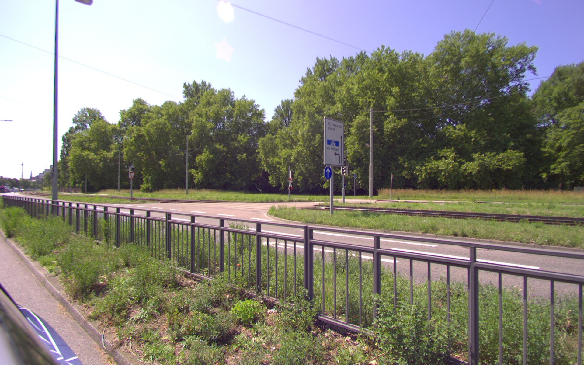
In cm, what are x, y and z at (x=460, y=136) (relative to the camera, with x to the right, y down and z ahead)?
(2194, -554, 3857)

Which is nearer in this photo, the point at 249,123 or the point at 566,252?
the point at 566,252

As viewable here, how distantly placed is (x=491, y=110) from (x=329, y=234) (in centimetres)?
4188

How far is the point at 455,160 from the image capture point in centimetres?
3855

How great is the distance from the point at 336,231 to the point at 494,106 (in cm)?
4201

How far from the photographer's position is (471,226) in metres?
9.91

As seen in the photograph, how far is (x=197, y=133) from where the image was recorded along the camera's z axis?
6442cm

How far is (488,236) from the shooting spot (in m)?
8.97

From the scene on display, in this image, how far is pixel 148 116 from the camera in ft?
237

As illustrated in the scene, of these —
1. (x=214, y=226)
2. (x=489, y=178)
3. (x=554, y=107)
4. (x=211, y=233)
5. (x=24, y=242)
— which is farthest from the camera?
(x=554, y=107)

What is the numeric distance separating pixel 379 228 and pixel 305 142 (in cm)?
3740

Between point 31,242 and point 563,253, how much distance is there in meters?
12.8

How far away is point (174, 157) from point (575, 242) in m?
65.3

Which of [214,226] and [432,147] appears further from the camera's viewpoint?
[432,147]

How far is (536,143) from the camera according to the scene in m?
40.8

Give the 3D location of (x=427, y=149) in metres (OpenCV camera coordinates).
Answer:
(18.91, -4.24, 40.96)

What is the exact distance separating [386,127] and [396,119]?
1.98 metres

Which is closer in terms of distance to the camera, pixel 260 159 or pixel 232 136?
pixel 260 159

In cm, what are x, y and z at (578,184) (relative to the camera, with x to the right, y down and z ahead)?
(4782, 53, 4983)

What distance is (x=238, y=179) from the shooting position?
210 ft

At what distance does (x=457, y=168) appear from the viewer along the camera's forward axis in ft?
121

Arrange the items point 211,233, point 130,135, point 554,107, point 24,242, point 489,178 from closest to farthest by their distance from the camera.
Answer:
point 24,242
point 211,233
point 489,178
point 554,107
point 130,135

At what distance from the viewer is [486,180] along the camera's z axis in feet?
122
